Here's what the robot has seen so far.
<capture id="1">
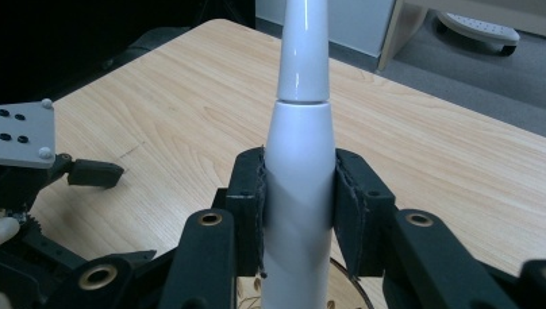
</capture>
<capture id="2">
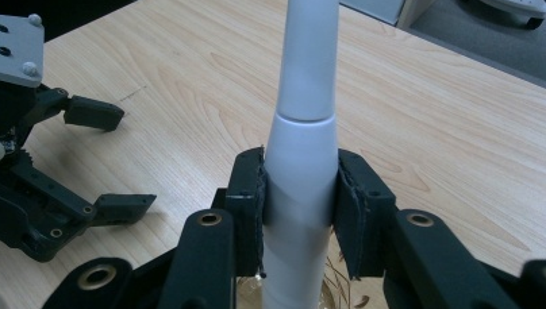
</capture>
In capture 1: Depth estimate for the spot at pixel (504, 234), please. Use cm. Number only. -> 24
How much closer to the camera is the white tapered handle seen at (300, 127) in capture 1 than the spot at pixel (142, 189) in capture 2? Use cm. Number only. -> 15
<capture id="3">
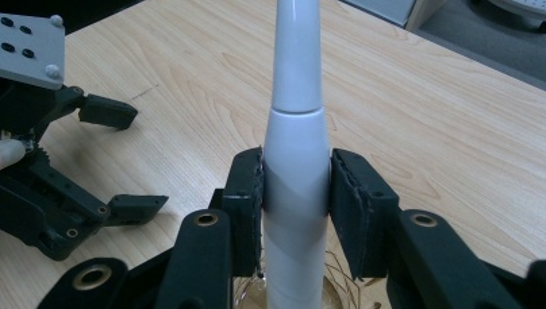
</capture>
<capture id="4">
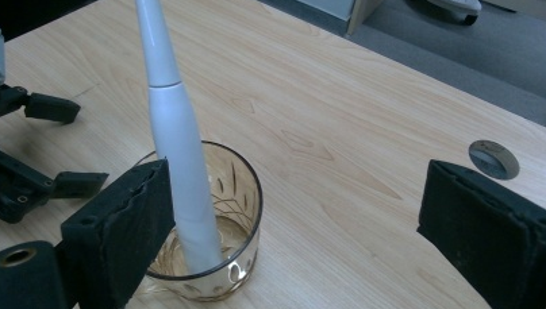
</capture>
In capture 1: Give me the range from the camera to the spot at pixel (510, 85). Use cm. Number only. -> 129
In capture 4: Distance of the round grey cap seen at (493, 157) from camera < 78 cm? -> yes
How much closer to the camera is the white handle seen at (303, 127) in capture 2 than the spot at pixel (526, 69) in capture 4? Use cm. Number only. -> 125
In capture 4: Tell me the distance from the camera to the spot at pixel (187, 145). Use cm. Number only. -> 15
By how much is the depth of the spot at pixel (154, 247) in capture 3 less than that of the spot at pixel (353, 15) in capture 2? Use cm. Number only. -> 16
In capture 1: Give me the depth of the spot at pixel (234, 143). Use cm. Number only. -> 31
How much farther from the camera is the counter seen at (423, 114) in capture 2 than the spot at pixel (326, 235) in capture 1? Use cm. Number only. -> 18
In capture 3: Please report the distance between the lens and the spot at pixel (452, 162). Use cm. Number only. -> 25
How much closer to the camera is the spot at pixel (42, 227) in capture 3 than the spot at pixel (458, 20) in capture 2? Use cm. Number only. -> 124
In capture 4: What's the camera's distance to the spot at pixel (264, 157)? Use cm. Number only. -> 29
